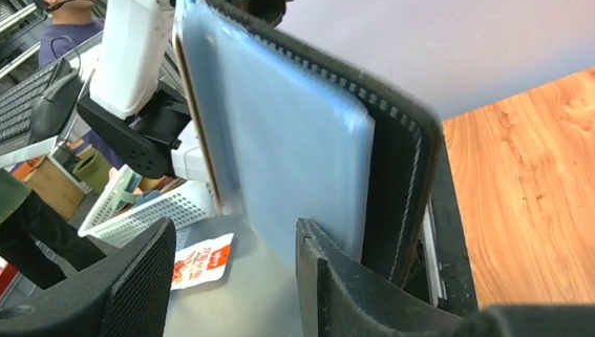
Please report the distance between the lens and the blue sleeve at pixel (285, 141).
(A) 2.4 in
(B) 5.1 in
B
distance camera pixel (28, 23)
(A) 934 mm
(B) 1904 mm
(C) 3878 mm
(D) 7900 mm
C
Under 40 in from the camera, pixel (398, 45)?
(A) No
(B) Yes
B
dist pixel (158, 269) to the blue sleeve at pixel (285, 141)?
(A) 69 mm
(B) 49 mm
B
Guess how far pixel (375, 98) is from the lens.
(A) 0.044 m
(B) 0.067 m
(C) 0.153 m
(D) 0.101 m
D
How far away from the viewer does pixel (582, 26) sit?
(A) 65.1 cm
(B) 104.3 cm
A
